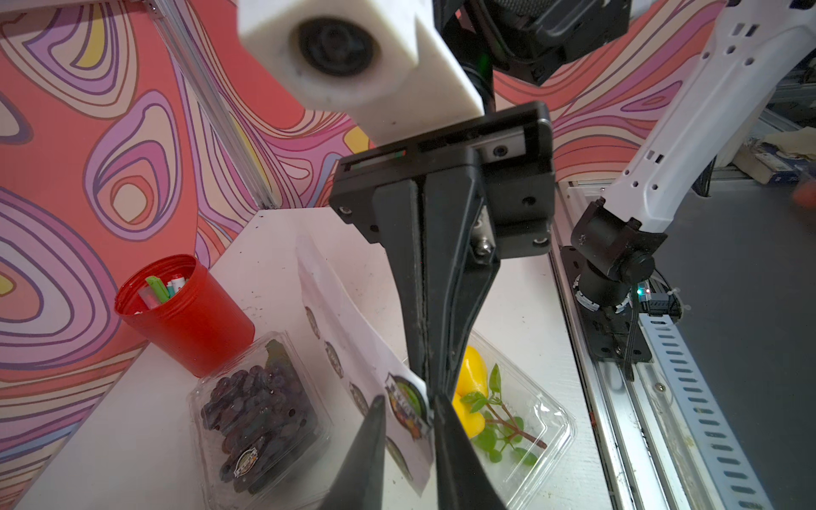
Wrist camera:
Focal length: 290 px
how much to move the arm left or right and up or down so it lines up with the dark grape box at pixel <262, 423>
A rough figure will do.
16 centimeters to the left and 22 centimeters down

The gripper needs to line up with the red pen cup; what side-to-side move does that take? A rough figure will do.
30 centimeters to the left

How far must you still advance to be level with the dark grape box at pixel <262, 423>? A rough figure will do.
14 centimeters

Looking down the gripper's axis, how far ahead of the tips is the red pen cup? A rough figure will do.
25 centimeters

